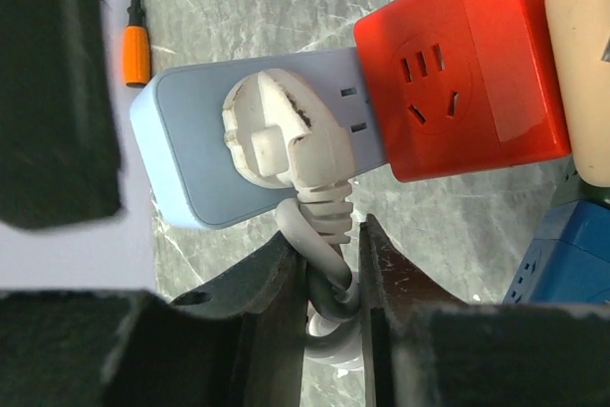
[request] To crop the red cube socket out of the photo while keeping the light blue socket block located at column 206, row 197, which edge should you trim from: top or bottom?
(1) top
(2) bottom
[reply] 1
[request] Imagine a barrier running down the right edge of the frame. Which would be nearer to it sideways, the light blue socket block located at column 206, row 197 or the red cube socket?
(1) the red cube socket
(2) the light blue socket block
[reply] 1
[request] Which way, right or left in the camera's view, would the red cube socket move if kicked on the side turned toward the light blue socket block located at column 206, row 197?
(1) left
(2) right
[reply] 2
